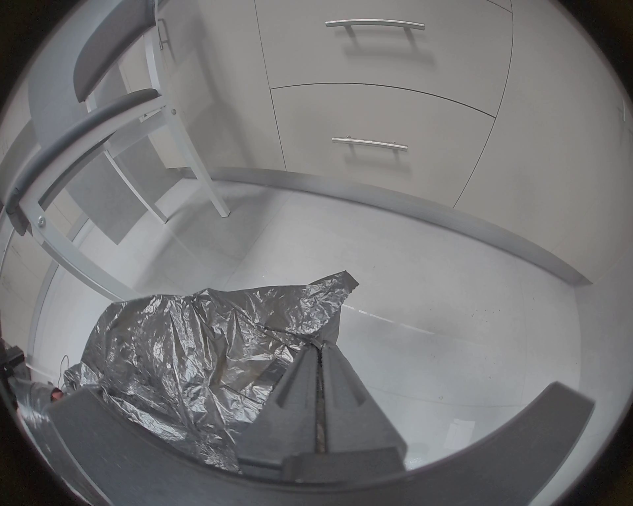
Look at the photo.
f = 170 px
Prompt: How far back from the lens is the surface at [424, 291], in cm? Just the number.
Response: 34.6

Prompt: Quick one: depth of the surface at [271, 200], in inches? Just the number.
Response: 22.5

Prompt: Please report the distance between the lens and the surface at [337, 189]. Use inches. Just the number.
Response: 20.3

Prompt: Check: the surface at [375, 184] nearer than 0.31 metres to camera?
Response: no

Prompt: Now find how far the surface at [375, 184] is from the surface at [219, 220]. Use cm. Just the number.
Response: 50.9

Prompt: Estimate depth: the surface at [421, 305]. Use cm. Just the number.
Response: 32.9

